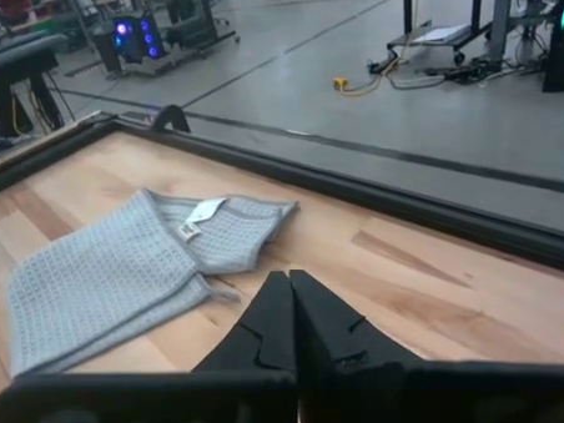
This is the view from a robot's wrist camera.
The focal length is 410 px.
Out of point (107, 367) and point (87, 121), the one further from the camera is point (87, 121).
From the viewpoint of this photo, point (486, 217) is 341 millimetres away.
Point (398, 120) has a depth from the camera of 2486 millimetres.
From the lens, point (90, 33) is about 5004 millimetres away.
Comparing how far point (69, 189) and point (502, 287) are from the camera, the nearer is point (502, 287).
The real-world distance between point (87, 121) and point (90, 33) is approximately 5193 millimetres.
